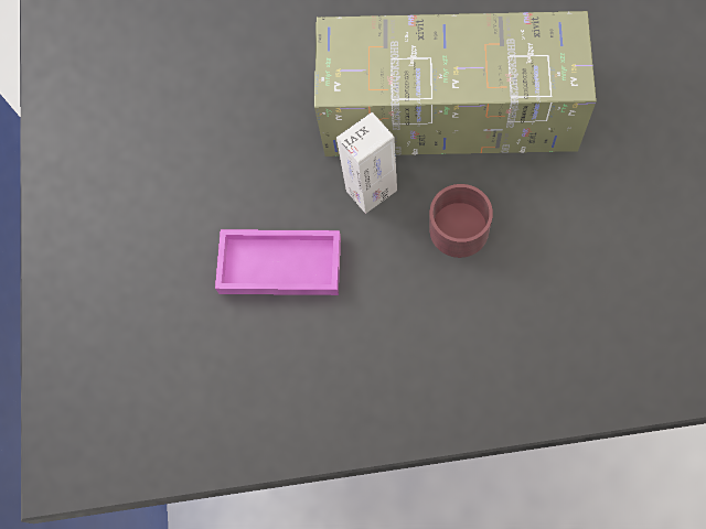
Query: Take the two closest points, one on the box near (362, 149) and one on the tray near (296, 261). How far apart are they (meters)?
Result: 0.03
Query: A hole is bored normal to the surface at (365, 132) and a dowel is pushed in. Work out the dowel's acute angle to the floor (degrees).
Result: 90
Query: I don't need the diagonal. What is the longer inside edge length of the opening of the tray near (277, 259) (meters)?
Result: 0.10
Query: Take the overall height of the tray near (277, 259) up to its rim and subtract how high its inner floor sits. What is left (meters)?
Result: 0.01
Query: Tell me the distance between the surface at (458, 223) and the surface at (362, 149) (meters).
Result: 0.13
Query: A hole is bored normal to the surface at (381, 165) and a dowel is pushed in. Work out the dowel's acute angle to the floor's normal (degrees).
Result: 90
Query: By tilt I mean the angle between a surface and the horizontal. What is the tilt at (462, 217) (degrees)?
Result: 0
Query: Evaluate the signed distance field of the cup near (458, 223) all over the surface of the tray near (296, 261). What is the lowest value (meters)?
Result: 0.08
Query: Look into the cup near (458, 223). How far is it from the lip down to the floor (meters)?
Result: 0.03
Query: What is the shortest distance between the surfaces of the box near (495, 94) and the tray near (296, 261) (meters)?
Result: 0.08
